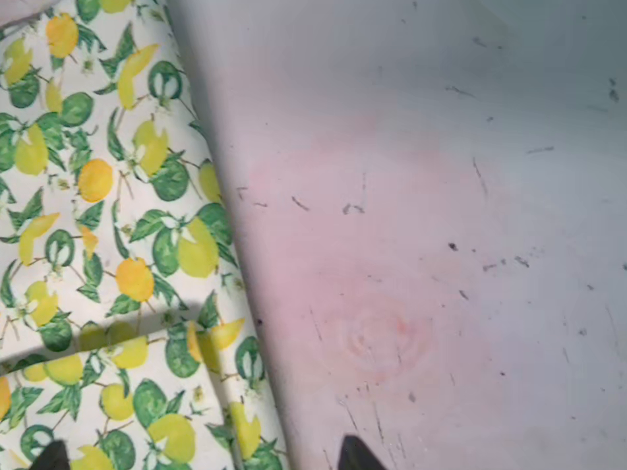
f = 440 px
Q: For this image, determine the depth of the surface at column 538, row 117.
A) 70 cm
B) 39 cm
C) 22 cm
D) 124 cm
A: C
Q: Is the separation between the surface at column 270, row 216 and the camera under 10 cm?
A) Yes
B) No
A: B
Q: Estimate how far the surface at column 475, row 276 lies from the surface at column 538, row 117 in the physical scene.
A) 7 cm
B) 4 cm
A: A
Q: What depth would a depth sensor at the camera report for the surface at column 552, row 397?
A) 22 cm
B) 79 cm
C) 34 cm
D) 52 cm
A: A
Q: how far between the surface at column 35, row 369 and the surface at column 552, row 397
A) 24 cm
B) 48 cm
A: A
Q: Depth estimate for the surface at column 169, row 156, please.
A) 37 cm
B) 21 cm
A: B
